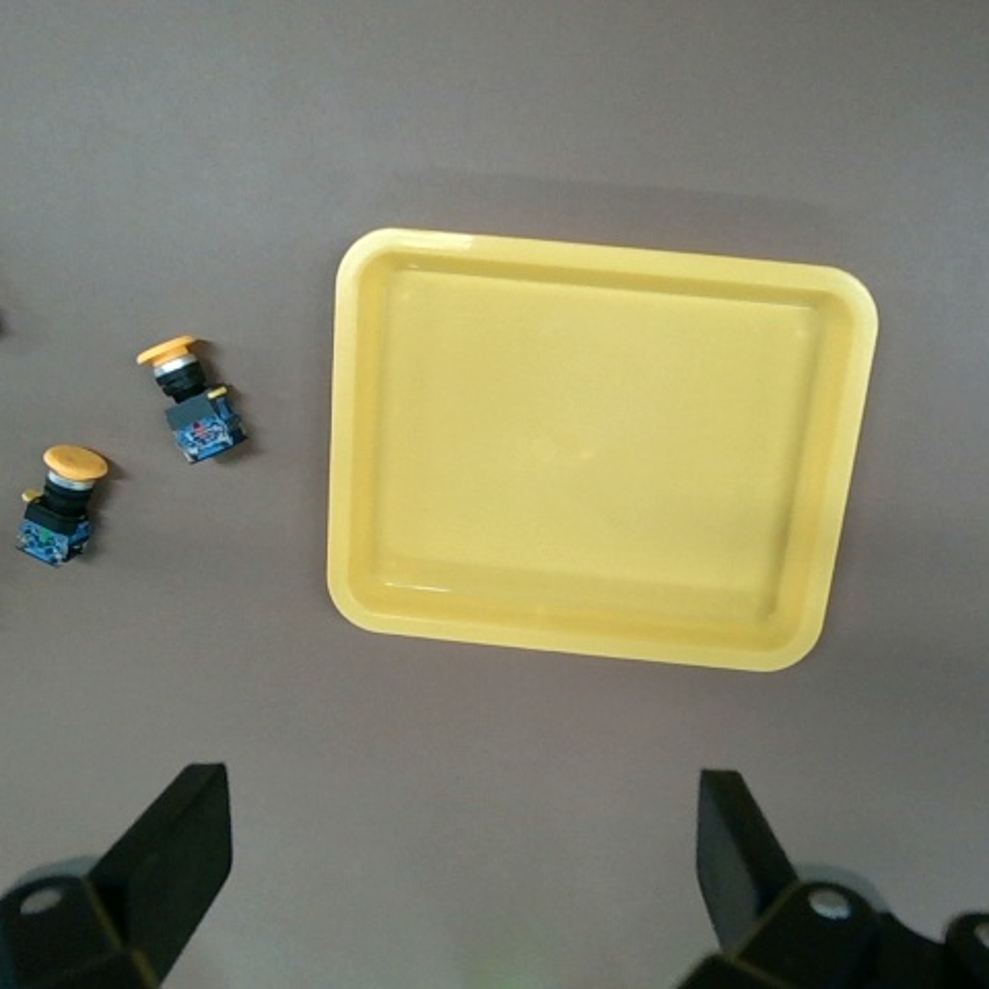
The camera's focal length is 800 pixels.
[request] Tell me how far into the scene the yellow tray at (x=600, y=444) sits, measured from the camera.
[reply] 535 mm
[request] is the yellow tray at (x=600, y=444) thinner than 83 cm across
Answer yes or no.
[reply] Yes
